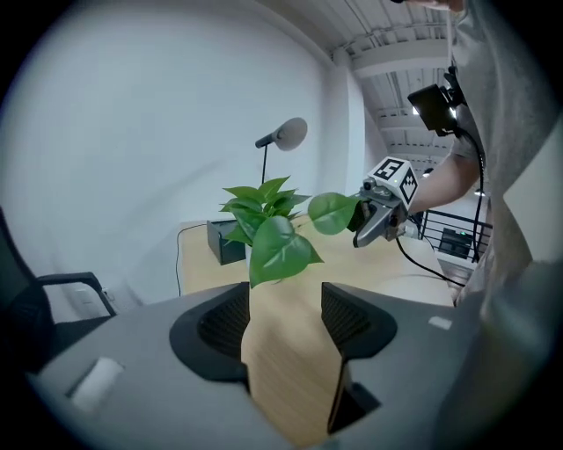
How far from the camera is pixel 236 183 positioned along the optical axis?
0.769m

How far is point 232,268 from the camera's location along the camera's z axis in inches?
11.35

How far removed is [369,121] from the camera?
1.906 m

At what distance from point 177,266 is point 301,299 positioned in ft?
2.446

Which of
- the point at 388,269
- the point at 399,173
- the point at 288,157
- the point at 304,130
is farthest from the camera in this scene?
the point at 288,157

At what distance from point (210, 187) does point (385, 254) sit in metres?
0.888

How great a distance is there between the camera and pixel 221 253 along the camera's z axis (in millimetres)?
294

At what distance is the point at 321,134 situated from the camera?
3.816 ft

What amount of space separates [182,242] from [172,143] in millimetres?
513

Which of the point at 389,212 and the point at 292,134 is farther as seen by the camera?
the point at 292,134

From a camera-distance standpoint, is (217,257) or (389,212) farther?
(217,257)

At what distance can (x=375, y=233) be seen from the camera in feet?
0.607

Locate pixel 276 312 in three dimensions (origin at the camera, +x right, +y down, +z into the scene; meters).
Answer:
(-0.010, 0.139, 0.182)

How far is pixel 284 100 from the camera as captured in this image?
0.823 meters

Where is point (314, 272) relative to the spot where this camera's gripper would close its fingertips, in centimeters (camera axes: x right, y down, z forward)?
(6.7, 6.6, 19.0)

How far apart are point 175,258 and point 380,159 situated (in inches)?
160.99

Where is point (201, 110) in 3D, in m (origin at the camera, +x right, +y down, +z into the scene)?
(-0.444, -0.611, 0.520)

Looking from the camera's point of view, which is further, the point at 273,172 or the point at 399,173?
the point at 273,172

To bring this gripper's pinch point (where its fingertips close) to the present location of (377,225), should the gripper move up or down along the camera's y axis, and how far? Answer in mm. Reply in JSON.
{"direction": "up", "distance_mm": 49}

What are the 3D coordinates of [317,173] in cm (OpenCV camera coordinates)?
(33.5, -48.8, 124.4)

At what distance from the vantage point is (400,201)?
182 millimetres

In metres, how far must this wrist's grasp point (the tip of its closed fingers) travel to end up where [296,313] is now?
0.116

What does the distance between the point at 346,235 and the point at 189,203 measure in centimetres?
82.4

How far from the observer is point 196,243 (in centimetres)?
39.5

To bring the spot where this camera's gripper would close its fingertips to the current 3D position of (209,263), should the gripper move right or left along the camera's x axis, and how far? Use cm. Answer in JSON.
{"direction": "left", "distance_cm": 18.9}

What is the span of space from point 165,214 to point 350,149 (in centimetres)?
156.3

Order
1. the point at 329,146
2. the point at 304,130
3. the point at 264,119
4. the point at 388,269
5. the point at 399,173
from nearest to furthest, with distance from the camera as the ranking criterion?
1. the point at 399,173
2. the point at 388,269
3. the point at 304,130
4. the point at 264,119
5. the point at 329,146
